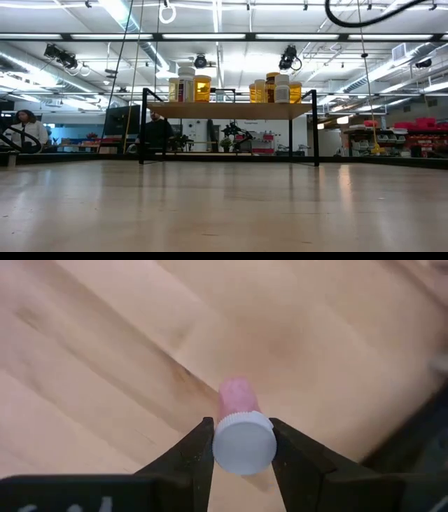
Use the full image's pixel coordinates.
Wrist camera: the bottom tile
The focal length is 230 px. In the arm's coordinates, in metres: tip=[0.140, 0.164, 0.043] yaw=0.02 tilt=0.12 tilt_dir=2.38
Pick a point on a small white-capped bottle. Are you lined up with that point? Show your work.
Small white-capped bottle: pixel (244, 443)
Spot straight below the gripper: (244, 425)
Gap right in the image: about -0.001 m
Gap up in the image: about 0.004 m
Image right, in the arm's axes = (cos(yaw), sin(yaw)) = (cos(0.02), sin(0.02)) = (1.000, 0.020)
Image up, in the arm's axes = (-sin(yaw), cos(yaw)) = (-0.020, 1.000)
Move = gap right * image right + gap up * image up = -0.001 * (1.000, 0.020) + 0.004 * (-0.020, 1.000) = (-0.001, 0.004) m
Target = tip + move = (0.140, 0.164) + (-0.001, 0.004) = (0.139, 0.168) m
Distance to move = sqrt((-0.001)^2 + 0.004^2) = 0.004 m
Lined up (within 0.02 m)? 0.004 < 0.02, so yes
